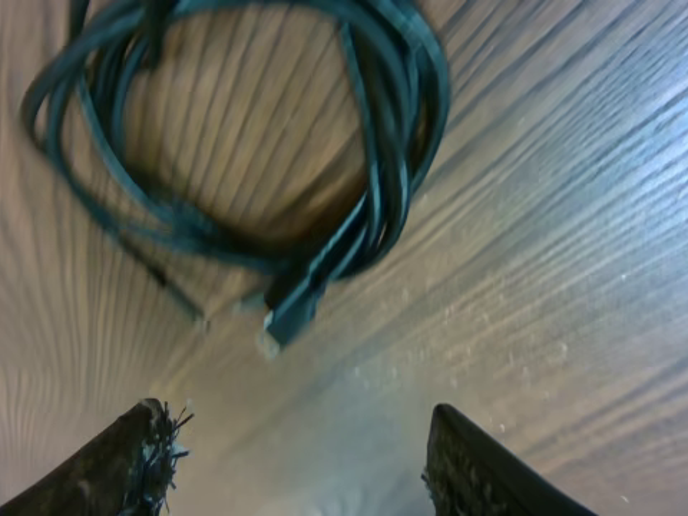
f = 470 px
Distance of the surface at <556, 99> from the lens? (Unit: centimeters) It's 14.2 cm away.
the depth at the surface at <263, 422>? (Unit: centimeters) Close to 30.5 cm.
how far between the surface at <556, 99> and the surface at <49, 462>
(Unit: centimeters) Roughly 57.3 cm in a straight line.
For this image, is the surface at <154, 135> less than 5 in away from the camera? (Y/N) N.
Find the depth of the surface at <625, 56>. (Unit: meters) The depth is 0.132 m.
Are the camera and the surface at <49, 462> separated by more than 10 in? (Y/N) Y.
